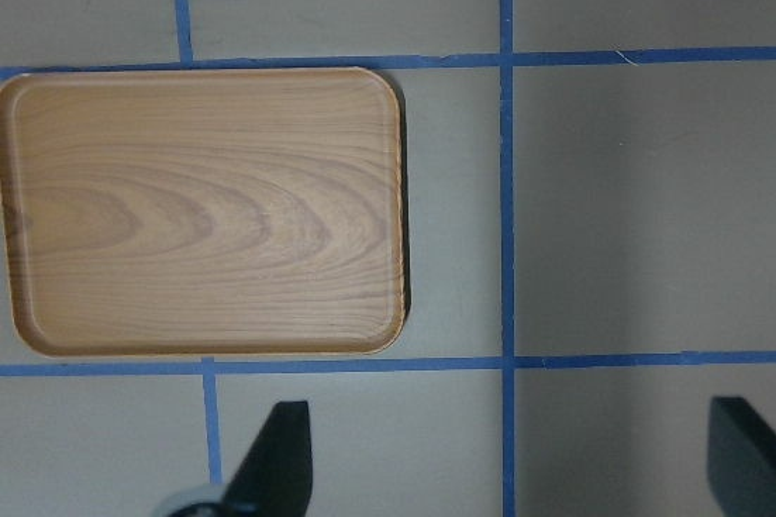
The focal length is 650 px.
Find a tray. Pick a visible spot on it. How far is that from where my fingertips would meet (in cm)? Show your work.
Where the fingertips would meet: pixel (505, 415), depth ≈ 16.0 cm
Tray: pixel (195, 213), depth ≈ 51.0 cm
Forward = object depth - fingertip depth = 51.0 - 16.0 = 35.0 cm
Right of the fingertips ≈ -21.5 cm
Down from the fingertips ≈ -3.3 cm
Straight-line distance = sqrt(forward^2 + right^2 + down^2) = sqrt(35.0^2 + (-21.5)^2 + (-3.3)^2) = 41.2 cm
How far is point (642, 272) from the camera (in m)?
0.516
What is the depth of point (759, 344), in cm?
52.3
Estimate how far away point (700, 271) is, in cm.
51.5
